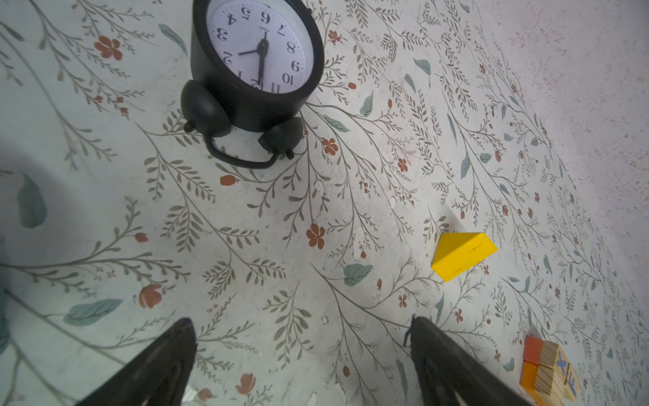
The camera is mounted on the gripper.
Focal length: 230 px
**In a swap of the black alarm clock and the yellow wedge block located at (x=463, y=248), is the yellow wedge block located at (x=463, y=248)'s trip across the image toward the right or left?**
left

**Suppose you tipped the photo onto its side so its top edge faced right. Which of the orange block located at (x=532, y=343) or the black alarm clock would sit nearer the left edge?**
the orange block

**If this camera image were flipped horizontally twice, which side of the orange block located at (x=532, y=343) would the black alarm clock be on: left or right?**
left

**Which direction, right or left, do you sweep the orange block located at (x=532, y=343) to get it closer to the gripper, as the camera sees it?**
left

**With pixel columns counted from the left edge, is the yellow wedge block located at (x=463, y=248)'s column minus the centre column positive or negative?**
positive

**Sweeping your gaze up the frame from its lower edge, which would you notice first, the black alarm clock or the orange block located at (x=532, y=343)?**
the orange block

